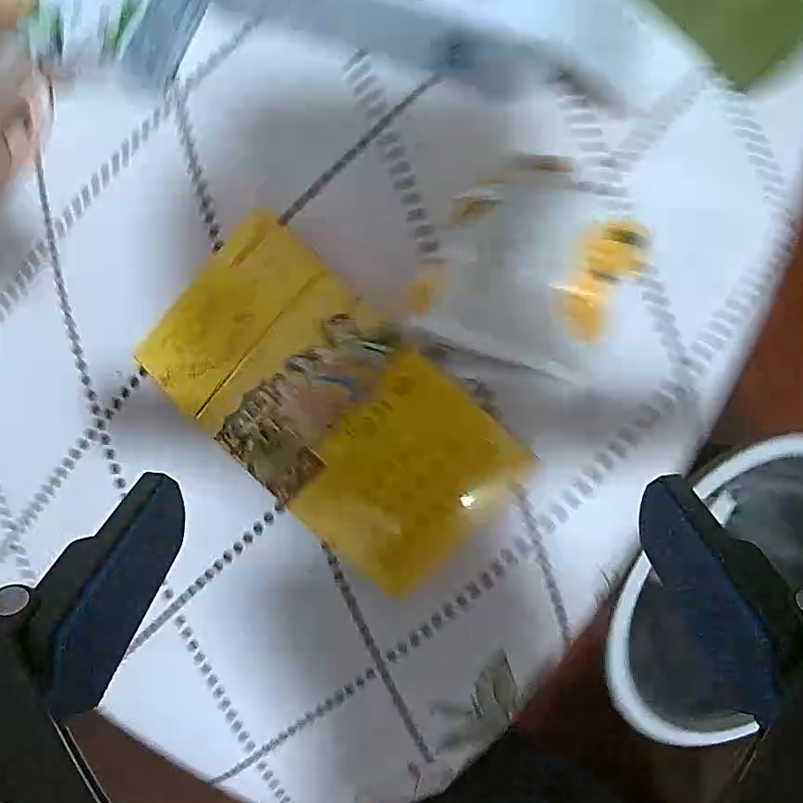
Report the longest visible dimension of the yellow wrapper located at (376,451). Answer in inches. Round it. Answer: 4
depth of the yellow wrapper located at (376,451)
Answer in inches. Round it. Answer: 6
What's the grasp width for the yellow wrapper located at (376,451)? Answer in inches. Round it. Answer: 2
